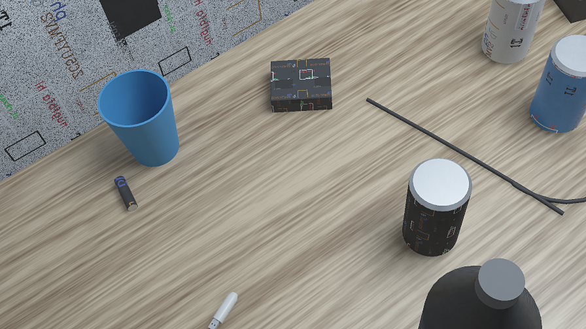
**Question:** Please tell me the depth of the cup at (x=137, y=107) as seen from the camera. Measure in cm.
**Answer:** Depth: 86.9 cm.

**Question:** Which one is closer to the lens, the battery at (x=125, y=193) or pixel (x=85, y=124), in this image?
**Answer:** The battery at (x=125, y=193) is closer to the camera.

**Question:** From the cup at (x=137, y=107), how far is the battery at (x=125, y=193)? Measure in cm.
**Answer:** 11.7 cm or so.

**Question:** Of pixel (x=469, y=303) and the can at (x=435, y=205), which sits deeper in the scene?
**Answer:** The can at (x=435, y=205) is the more distant one.

